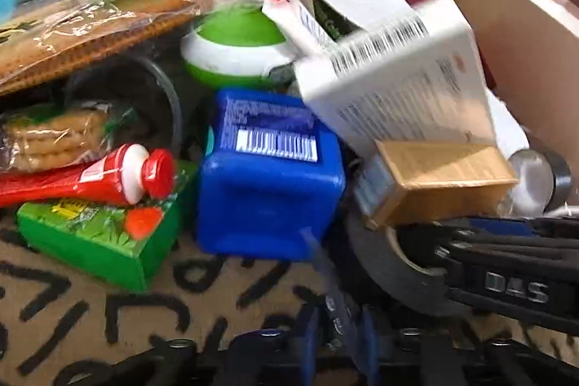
A person faces the camera. To push the black tape roll toward the red tube, which way should they slide it, their left or right?
right
If the open cardboard box at x=569, y=64 were pushed directly toward the centre of the photo, which way would it move in the image, left or right?
left
Which side should I shove the red tube from, right or left, so it slides out of the frame across the more distant side edge?
left
